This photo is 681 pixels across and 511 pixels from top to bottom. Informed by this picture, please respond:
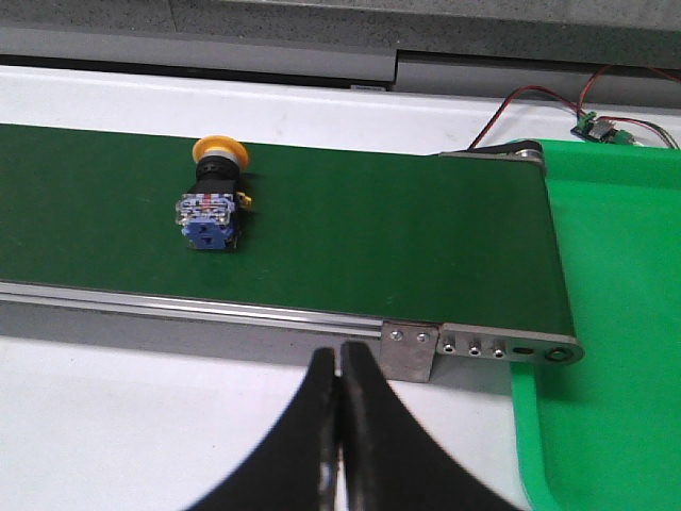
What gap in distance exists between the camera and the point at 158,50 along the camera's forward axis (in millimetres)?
561

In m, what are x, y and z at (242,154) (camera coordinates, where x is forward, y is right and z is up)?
(0.368, -0.067, 0.062)

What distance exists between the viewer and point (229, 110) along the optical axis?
1.790ft

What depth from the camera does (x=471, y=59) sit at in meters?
0.538

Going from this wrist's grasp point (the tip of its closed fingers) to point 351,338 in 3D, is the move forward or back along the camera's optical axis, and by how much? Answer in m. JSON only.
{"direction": "forward", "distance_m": 0.211}

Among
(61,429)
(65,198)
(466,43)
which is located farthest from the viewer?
(466,43)

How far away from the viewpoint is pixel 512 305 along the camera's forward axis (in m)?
0.309

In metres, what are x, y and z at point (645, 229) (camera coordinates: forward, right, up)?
(0.432, 0.251, 0.011)

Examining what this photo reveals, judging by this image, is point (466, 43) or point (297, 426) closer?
point (297, 426)

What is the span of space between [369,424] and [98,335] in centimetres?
34.8

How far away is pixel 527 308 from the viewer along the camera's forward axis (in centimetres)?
30.7

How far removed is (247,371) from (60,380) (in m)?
0.125

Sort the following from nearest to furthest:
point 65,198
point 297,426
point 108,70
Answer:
point 297,426 → point 65,198 → point 108,70

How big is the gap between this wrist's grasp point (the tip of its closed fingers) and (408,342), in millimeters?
202

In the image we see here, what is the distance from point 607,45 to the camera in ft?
1.581

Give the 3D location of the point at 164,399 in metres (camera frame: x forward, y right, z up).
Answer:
(0.347, -0.114, -0.103)

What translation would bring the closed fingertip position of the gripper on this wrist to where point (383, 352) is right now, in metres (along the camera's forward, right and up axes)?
(0.210, 0.026, -0.036)

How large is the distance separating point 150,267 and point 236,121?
0.817 feet

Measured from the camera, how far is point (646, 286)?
39.4 cm

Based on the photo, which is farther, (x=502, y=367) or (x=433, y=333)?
(x=502, y=367)

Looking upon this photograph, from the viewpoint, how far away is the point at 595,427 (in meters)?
0.327

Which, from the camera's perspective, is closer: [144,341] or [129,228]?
[129,228]

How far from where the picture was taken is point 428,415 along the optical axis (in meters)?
0.338

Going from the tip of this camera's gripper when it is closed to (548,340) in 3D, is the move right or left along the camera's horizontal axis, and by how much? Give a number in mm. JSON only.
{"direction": "right", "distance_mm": 114}

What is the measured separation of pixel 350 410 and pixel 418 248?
0.837 feet

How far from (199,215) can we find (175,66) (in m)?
0.331

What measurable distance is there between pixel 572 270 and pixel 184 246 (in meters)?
0.288
